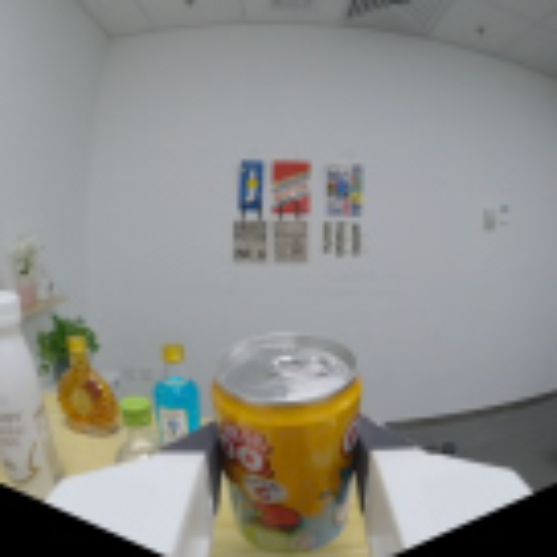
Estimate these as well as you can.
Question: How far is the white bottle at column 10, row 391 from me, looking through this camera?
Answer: 0.17 m.

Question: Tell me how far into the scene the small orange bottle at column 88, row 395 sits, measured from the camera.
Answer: 0.28 m.

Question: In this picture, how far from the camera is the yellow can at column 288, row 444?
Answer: 0.09 m.

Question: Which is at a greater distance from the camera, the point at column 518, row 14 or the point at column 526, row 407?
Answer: The point at column 526, row 407.

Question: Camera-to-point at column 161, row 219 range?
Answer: 1.94 m.

